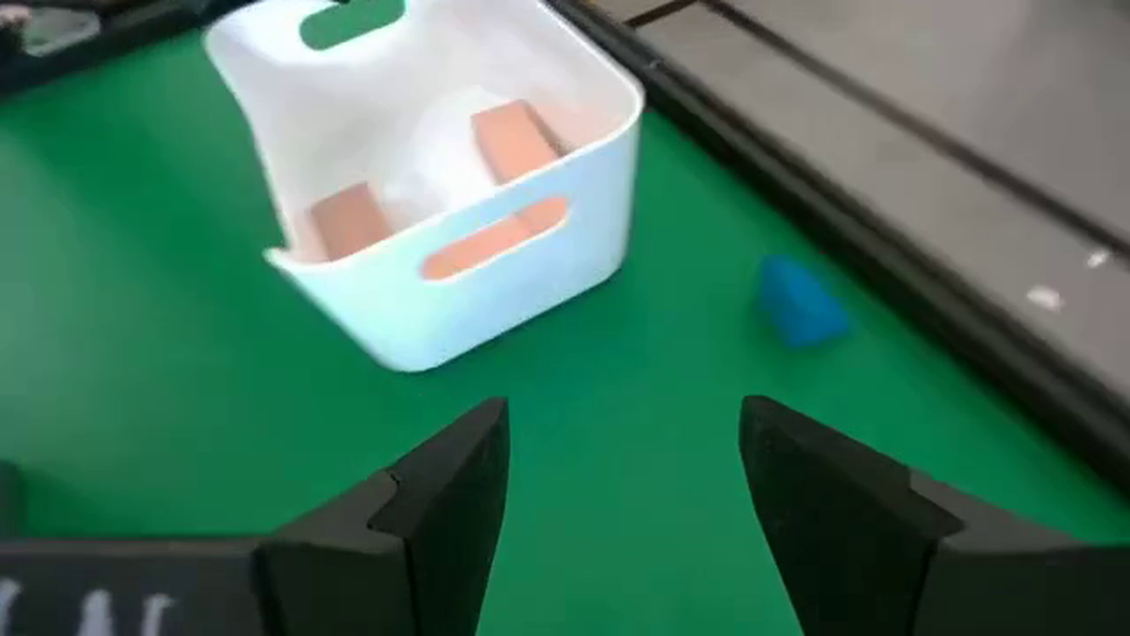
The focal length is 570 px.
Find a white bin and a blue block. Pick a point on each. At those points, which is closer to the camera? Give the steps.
White bin: at (339, 103), depth ≈ 32.0 cm
Blue block: at (806, 315), depth ≈ 21.9 cm
Compare the depths: 21.9 < 32.0
Closer to the camera: blue block
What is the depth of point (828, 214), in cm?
24.9
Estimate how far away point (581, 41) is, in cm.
23.0
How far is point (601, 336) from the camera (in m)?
0.240
